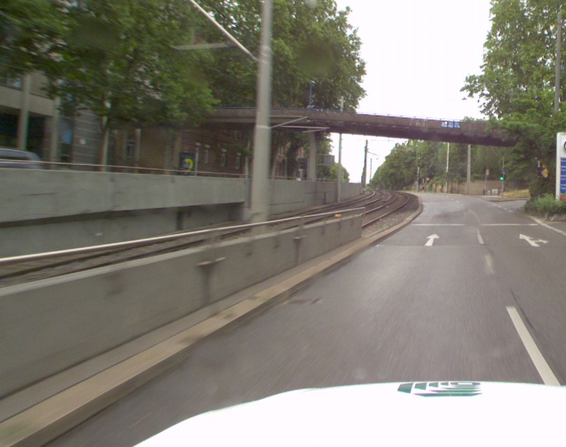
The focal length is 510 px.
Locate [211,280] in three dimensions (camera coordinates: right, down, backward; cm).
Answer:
(-78, 68, -686)

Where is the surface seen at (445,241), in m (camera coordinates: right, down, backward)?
(5.08, 0.61, -15.34)

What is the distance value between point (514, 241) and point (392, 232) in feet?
17.1

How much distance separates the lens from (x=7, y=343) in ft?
13.8

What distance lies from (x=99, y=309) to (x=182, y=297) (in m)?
1.25

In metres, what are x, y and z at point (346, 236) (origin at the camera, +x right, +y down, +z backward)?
(1.80, 0.36, -14.03)

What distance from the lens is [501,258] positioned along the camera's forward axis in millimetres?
10880

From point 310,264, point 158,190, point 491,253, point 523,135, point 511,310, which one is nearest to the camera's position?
point 511,310

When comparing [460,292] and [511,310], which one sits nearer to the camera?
[511,310]

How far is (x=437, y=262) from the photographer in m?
10.8

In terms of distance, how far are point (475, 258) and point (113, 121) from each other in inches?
1316

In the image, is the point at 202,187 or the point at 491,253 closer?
the point at 491,253

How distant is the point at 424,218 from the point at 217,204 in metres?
11.0

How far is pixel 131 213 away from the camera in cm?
2045

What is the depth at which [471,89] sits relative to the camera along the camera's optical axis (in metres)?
37.0

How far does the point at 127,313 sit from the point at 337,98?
56.3m

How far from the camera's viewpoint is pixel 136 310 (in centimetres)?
548

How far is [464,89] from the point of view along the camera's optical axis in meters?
38.2

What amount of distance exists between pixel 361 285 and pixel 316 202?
32.6 metres

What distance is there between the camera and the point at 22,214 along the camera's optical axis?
52.3 feet

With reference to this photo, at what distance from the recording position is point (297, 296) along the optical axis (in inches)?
311

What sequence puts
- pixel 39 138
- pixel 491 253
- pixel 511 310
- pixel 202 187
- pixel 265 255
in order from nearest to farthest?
pixel 511 310 < pixel 265 255 < pixel 491 253 < pixel 202 187 < pixel 39 138
